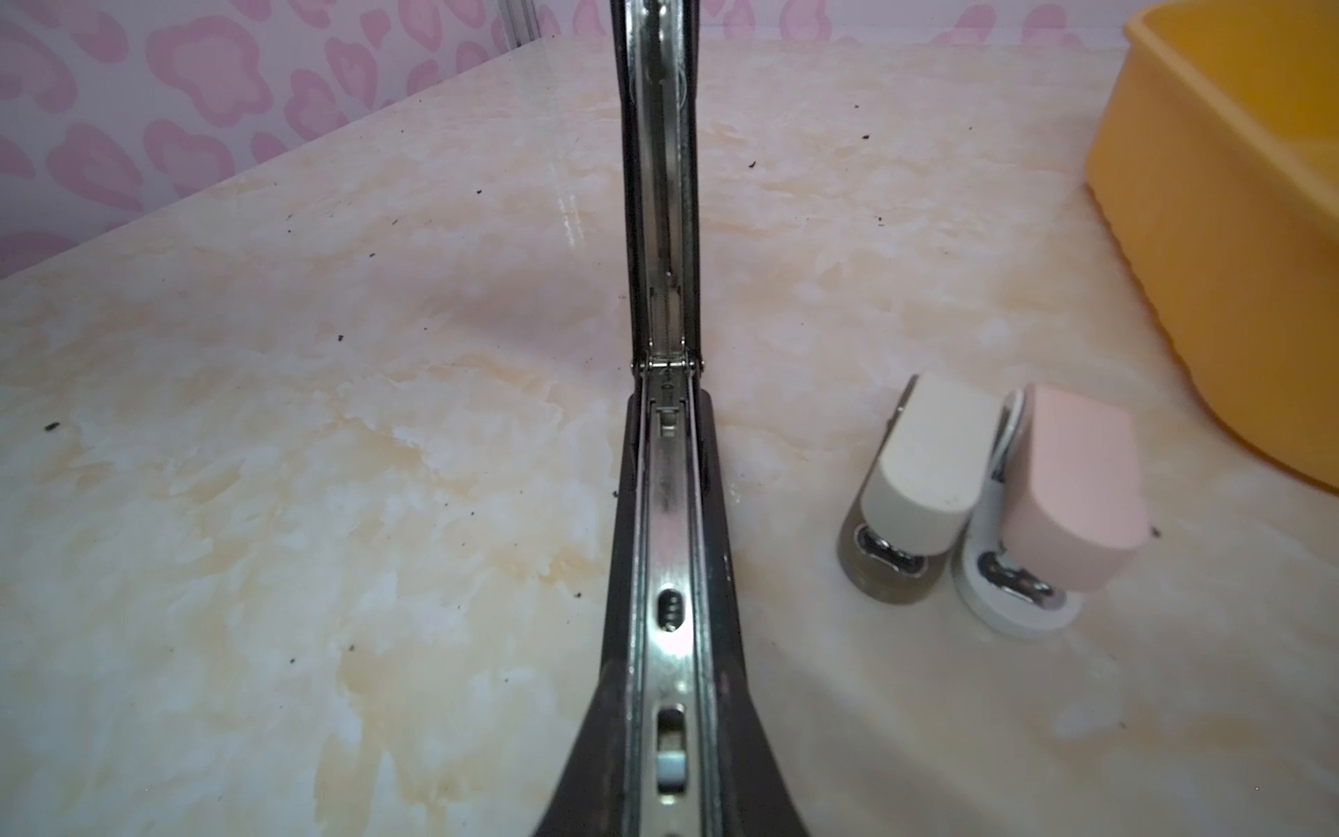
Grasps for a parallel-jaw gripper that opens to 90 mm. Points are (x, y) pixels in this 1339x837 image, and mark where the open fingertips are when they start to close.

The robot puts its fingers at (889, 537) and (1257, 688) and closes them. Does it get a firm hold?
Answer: No

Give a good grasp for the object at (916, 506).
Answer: [[837, 458], [1137, 562]]

